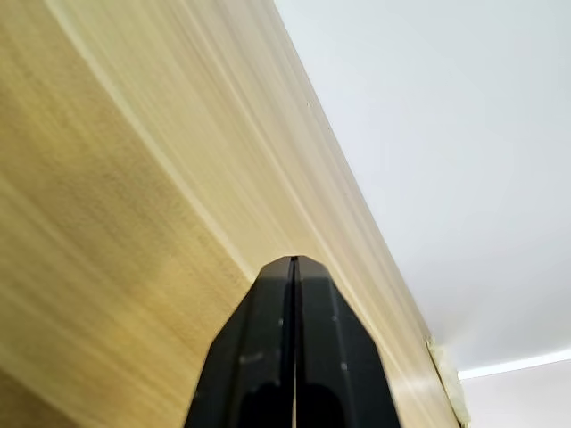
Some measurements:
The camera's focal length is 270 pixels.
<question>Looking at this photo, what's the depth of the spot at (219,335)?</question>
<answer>2.5 in.</answer>
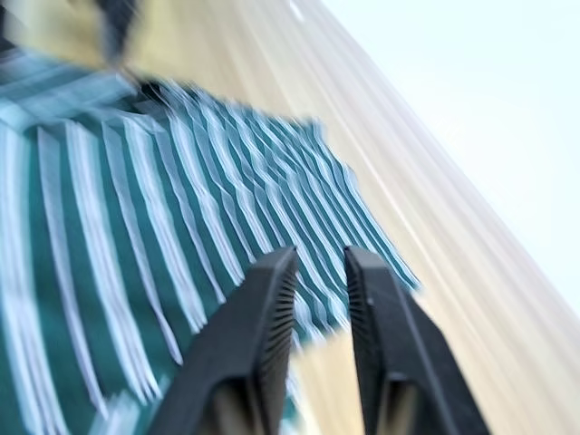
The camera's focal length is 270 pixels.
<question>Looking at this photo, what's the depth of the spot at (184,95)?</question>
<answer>12.2 in.</answer>
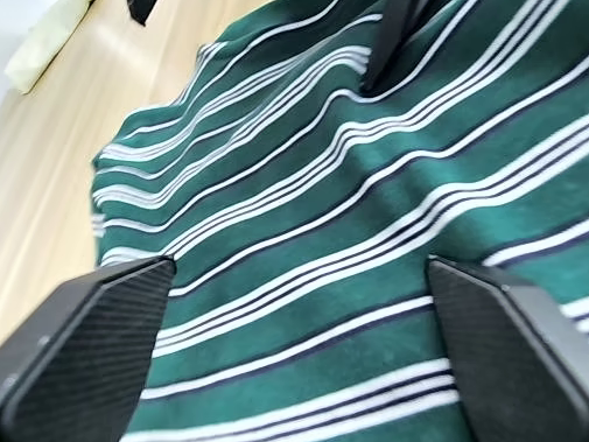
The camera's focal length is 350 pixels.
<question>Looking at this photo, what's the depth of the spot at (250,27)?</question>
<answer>7.4 in.</answer>
